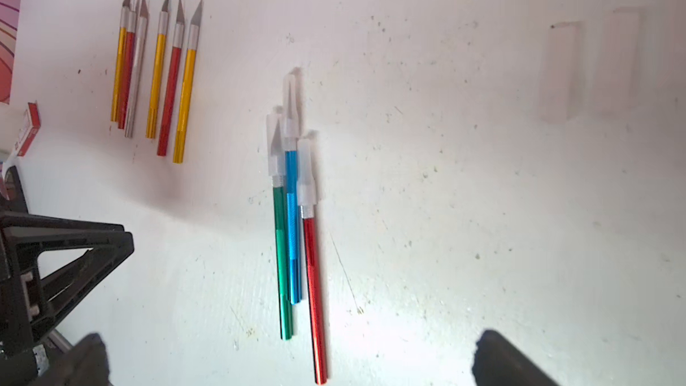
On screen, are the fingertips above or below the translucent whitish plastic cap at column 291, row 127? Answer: below
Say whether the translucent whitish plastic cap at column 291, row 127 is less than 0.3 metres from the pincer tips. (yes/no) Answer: yes
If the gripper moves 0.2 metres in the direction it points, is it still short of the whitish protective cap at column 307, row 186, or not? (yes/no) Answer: no
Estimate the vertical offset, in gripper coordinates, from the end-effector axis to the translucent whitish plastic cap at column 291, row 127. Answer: 0.023 metres down
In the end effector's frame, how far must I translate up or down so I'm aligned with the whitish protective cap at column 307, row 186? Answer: 0.050 metres down
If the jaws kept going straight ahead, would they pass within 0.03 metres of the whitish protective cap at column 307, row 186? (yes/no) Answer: no
